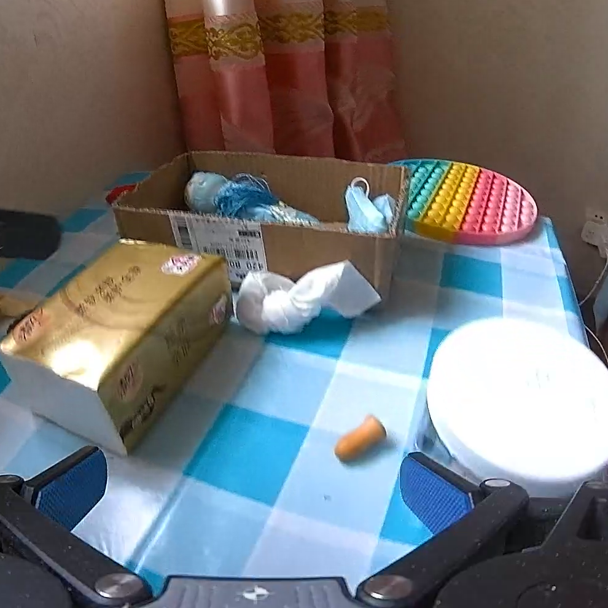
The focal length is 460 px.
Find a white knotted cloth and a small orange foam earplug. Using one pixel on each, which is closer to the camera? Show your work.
White knotted cloth: pixel (289, 301), depth ≈ 30.2 cm
Small orange foam earplug: pixel (360, 438), depth ≈ 23.6 cm
Depths: 23.6 < 30.2
Closer to the camera: small orange foam earplug
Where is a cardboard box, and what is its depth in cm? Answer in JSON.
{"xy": [319, 246], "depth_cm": 30.5}
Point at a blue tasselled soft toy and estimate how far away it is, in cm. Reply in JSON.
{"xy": [234, 196], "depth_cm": 39.3}
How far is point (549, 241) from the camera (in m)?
0.395
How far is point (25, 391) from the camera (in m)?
0.266
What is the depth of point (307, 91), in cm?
60.6
